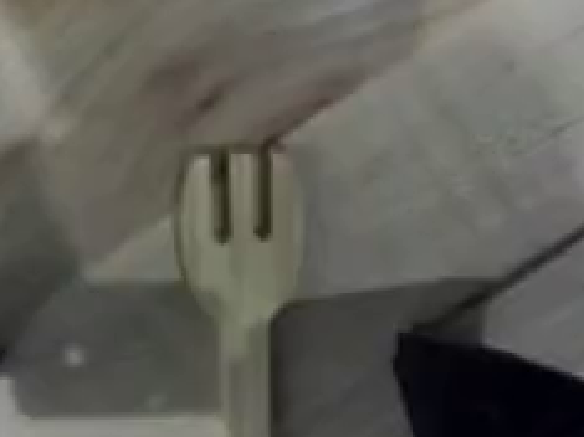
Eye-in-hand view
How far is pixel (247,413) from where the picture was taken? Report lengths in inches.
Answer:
It's about 8.3 in away.
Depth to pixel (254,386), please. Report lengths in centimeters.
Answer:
Pixel (254,386) sits about 20.8 cm away.
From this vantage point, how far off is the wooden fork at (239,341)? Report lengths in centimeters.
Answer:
The wooden fork at (239,341) sits about 20.1 cm away.
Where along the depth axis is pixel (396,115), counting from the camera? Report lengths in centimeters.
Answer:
Looks like 19.0 cm.
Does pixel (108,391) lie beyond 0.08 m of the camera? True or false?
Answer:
true
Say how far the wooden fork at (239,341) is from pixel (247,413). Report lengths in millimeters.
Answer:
Estimated: 20 mm.
